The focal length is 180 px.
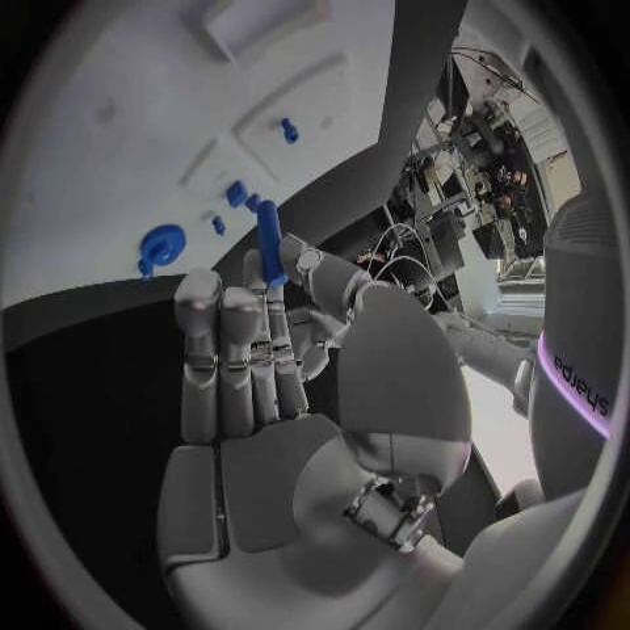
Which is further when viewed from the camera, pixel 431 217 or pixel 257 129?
pixel 431 217

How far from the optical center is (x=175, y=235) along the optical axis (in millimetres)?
174

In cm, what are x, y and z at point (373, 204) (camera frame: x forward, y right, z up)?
(53.8, 21.5, 30.1)

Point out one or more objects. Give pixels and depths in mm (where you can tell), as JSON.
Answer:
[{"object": "gear", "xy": [162, 248], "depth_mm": 168}, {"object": "slim blue peg", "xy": [269, 242]}]

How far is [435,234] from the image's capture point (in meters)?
1.125

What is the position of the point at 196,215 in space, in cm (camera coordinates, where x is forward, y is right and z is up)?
(18.6, -14.6, 10.1)

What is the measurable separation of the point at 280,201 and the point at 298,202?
0.054 m

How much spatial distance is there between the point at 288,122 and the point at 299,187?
0.455 feet

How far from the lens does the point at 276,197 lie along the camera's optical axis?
257mm

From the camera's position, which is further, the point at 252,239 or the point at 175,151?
the point at 252,239

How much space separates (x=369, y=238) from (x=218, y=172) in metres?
1.320

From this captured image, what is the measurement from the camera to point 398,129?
20.6 cm

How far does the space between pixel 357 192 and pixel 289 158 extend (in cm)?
26.9

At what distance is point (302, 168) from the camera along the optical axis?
0.220 meters

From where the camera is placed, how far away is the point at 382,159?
0.285 meters

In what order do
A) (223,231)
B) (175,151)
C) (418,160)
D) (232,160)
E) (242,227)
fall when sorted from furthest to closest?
(418,160) > (242,227) > (223,231) > (232,160) > (175,151)

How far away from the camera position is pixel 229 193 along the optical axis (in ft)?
0.570

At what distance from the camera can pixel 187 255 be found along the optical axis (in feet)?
0.816
